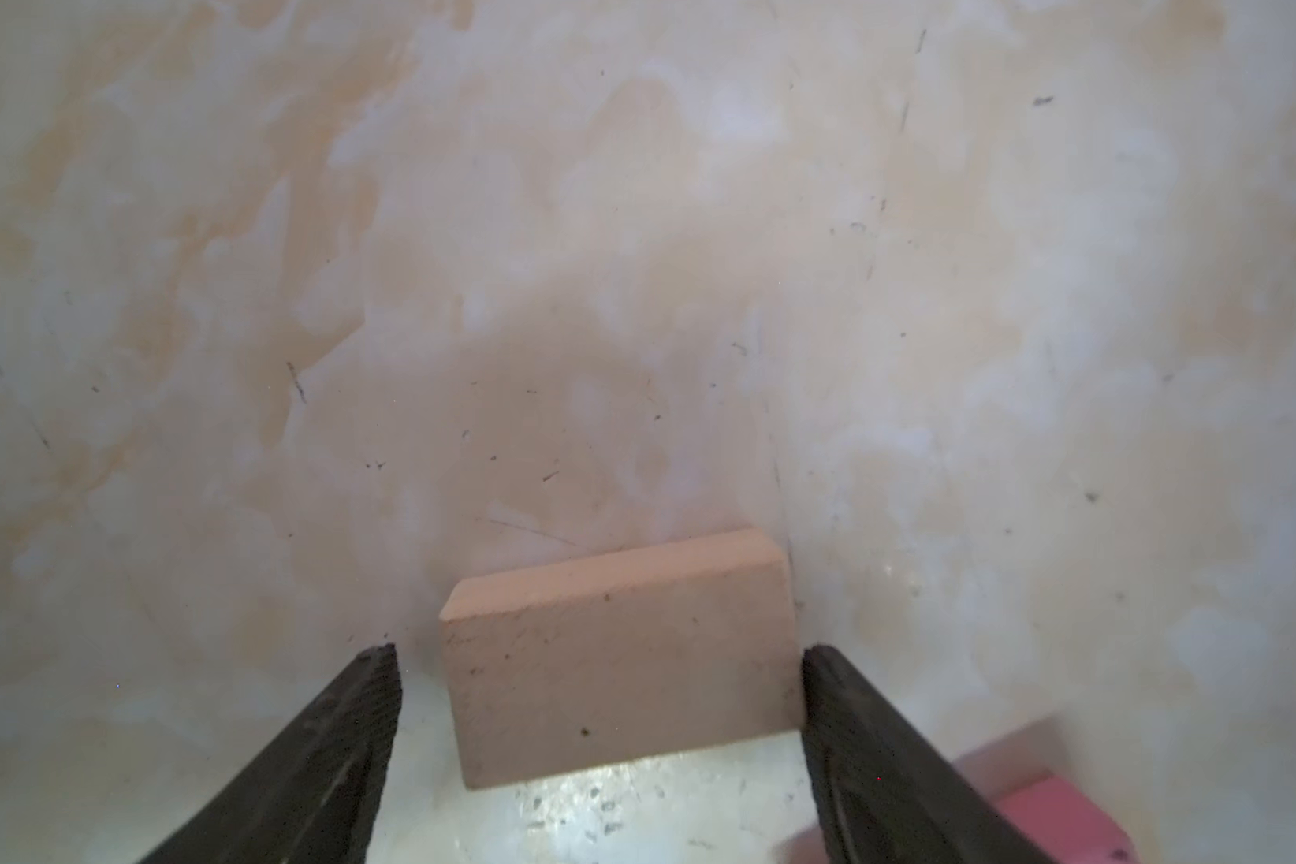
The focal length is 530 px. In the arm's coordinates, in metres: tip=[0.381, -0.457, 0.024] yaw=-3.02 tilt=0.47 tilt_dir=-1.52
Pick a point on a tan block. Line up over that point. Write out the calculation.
Tan block: pixel (618, 664)
Where the gripper would land: (590, 681)
Error right in the picture ≈ 0.004 m
Error up in the picture ≈ 0.009 m
Picture right, in the arm's axes = (cos(yaw), sin(yaw)) = (cos(-3.02), sin(-3.02)) = (-0.993, -0.121)
Picture up, in the arm's axes = (-sin(yaw), cos(yaw)) = (0.121, -0.993)
Move = error right × picture right + error up × picture up = 0.004 × (-0.993, -0.121) + 0.009 × (0.121, -0.993) = (-0.003, -0.009) m
New position = tip + move = (0.381, -0.457) + (-0.003, -0.009) = (0.378, -0.466) m
Distance to move = √((-0.003)² + (-0.009)²) = 0.009 m
Lined up already (within 0.02 m)? 0.009 < 0.02, so yes
